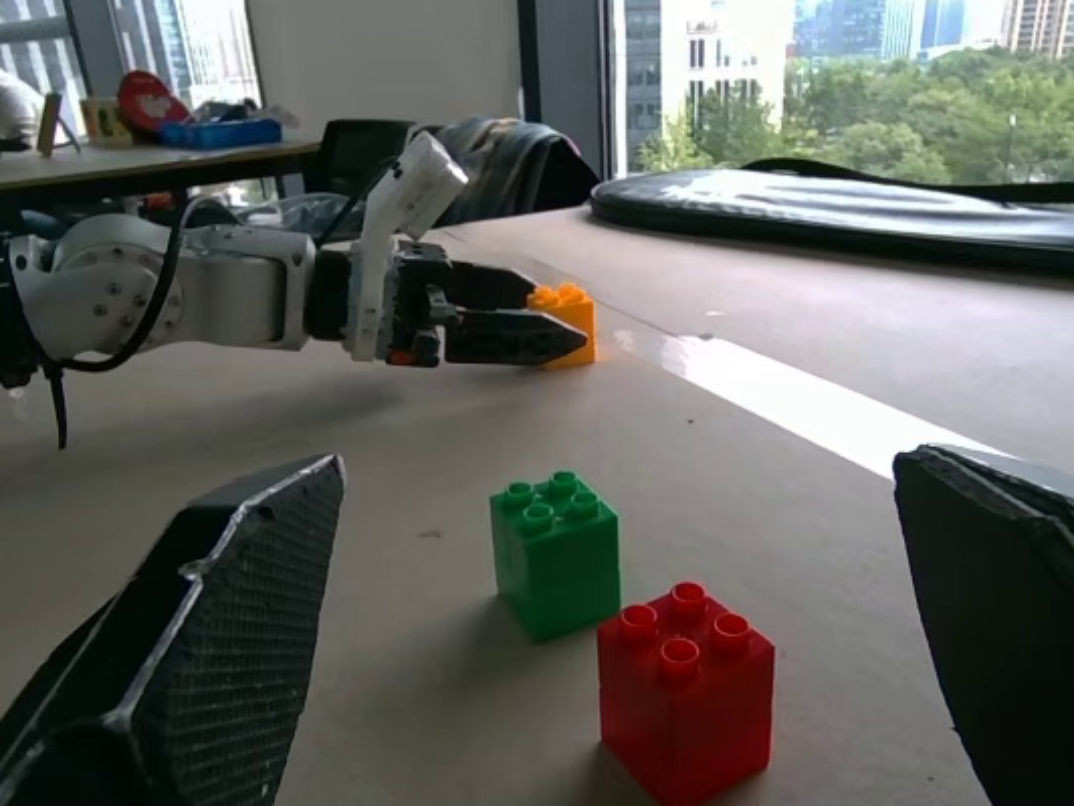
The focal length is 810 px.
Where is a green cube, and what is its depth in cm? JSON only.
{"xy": [554, 530], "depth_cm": 23.7}
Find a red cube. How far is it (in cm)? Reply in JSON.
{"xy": [689, 671], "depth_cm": 17.5}
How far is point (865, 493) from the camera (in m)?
0.302
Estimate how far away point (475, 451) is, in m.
0.356
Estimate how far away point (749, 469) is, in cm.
32.5
